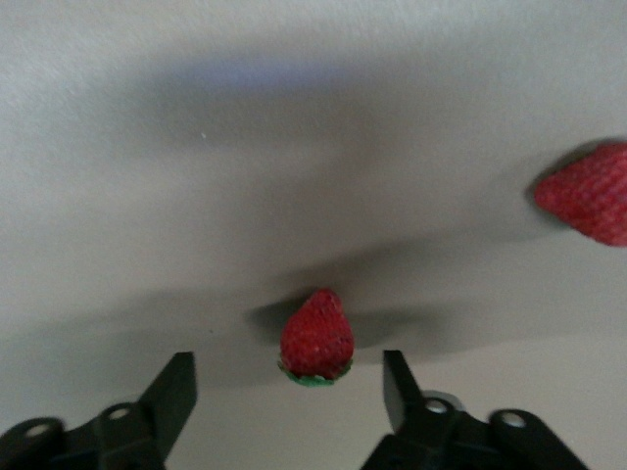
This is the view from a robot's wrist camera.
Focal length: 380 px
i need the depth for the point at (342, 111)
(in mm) approx. 120 mm
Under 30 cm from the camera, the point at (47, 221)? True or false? true
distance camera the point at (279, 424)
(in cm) approx. 19.2 cm
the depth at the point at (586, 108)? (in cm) approx. 11.3 cm
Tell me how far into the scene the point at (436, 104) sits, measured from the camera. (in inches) approx. 4.6 in
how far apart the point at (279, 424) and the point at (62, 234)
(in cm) approx. 13.4 cm
